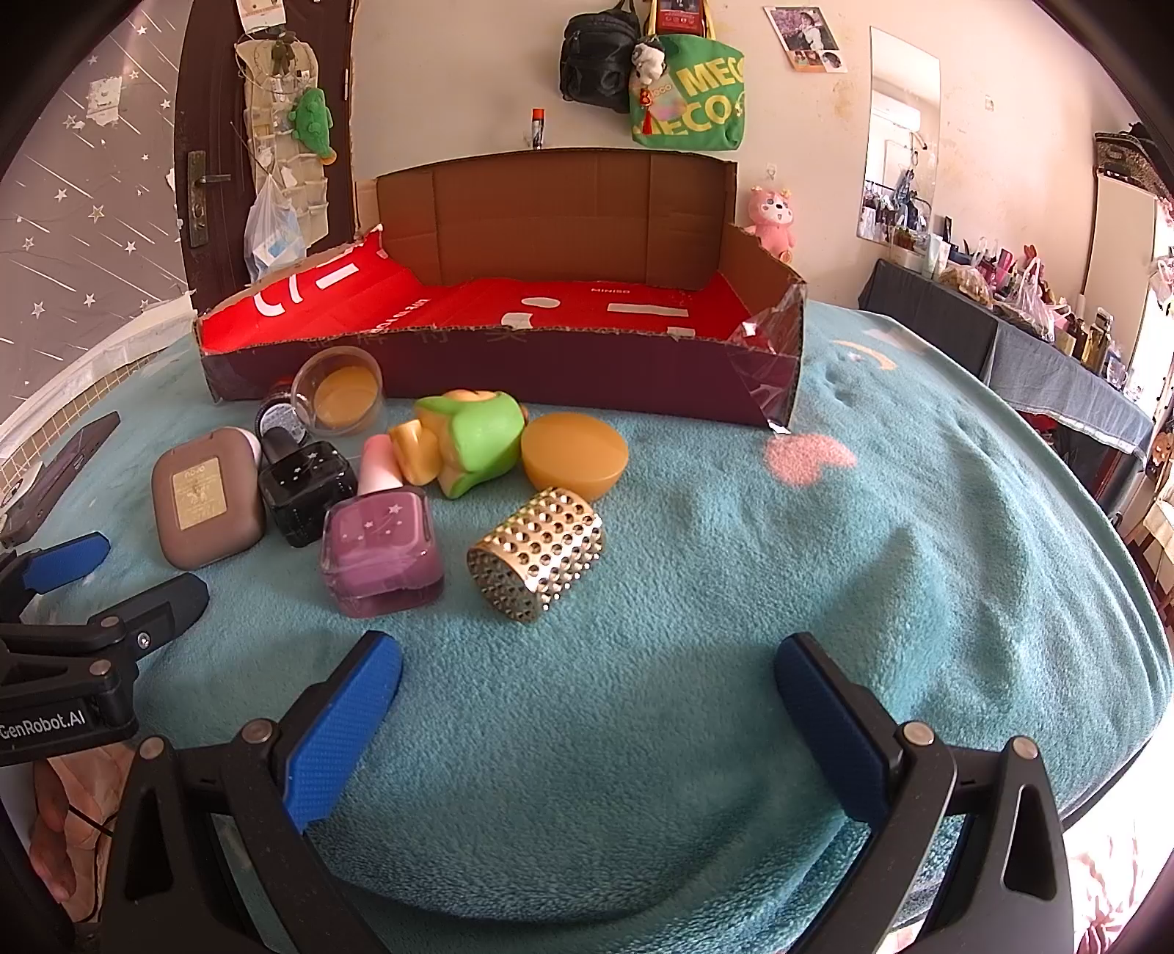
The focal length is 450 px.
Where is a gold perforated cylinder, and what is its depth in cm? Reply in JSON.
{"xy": [540, 555], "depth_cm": 10.8}
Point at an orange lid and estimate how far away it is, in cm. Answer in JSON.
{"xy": [577, 456], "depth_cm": 14.6}
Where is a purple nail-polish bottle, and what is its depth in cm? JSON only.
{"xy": [382, 558], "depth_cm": 11.0}
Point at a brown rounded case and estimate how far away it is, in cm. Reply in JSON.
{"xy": [206, 500], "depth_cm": 11.7}
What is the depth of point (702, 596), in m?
0.123
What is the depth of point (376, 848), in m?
0.066
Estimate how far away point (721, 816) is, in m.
0.075
